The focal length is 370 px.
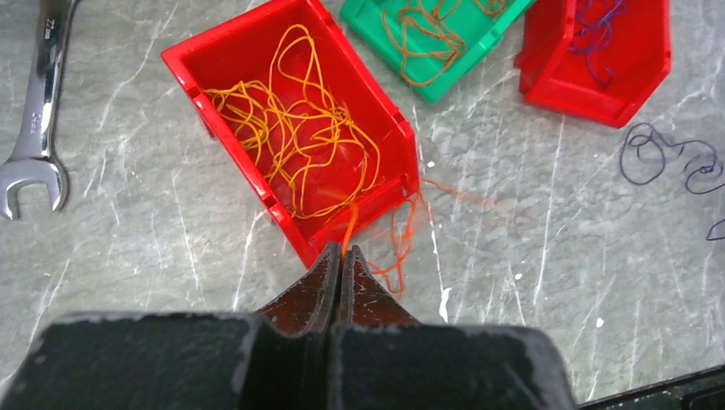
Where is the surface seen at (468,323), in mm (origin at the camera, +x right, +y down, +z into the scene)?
(101, 110, 348)

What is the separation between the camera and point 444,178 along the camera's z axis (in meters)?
0.364

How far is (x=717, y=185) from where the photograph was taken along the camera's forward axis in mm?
450

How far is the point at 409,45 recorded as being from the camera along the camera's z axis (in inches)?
12.86

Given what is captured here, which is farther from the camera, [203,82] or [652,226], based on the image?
[652,226]

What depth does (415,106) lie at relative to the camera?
0.368m

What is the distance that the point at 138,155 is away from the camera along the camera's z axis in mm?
302

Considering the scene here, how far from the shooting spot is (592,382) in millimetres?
370

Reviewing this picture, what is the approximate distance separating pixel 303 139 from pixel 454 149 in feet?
0.496

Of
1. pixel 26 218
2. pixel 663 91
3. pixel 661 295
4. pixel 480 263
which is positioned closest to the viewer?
pixel 26 218

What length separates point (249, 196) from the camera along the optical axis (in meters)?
0.318

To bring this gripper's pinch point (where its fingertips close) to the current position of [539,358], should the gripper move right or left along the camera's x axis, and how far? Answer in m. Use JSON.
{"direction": "right", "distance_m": 0.022}

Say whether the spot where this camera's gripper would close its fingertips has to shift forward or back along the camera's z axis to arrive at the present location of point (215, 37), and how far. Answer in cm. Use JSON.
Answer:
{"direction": "forward", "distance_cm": 10.2}

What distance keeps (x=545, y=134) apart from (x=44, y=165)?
0.462 metres

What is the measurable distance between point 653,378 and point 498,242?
0.753 feet

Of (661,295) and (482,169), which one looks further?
(661,295)

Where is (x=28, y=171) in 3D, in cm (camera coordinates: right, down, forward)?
(-25.3, -2.7, 27.7)

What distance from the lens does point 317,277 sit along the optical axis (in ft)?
0.338

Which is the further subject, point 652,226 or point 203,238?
point 652,226

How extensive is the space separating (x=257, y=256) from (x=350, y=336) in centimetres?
29.5

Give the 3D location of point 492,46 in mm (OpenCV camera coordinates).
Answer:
(111, -136, 310)

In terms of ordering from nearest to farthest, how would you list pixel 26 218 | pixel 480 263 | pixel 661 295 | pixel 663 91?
pixel 26 218 → pixel 480 263 → pixel 661 295 → pixel 663 91

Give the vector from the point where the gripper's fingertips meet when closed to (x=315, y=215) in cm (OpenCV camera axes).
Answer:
(-3.4, -1.0, 17.2)

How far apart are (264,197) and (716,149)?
0.556m

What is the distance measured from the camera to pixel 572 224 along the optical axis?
392 mm

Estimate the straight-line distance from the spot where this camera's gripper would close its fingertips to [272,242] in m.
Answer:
0.183

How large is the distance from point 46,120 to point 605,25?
0.564m
